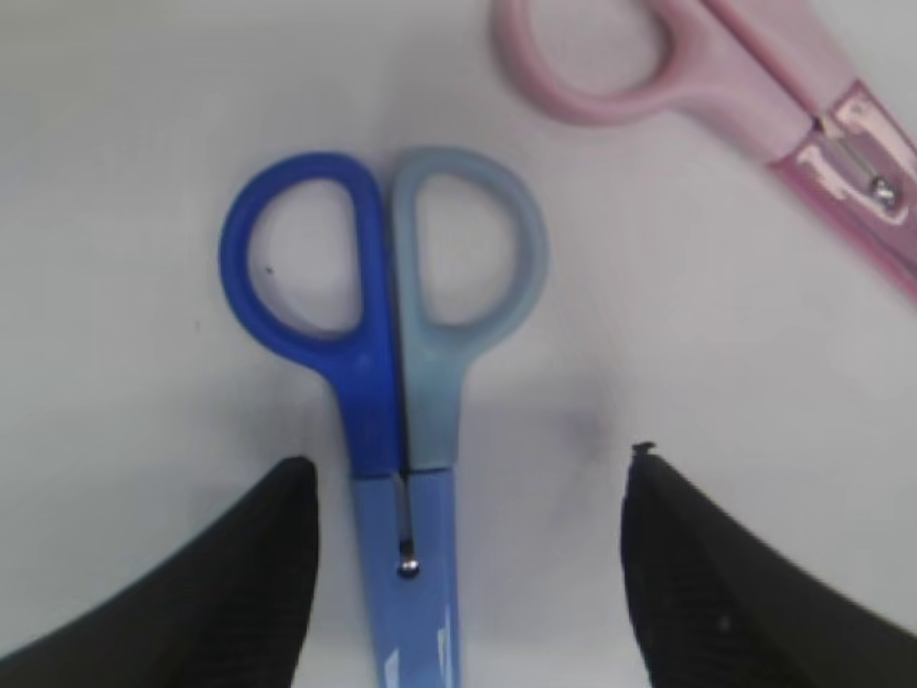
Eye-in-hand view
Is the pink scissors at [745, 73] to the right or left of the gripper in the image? Right
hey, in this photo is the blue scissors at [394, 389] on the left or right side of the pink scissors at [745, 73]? Left
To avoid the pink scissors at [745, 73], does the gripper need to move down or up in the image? Down
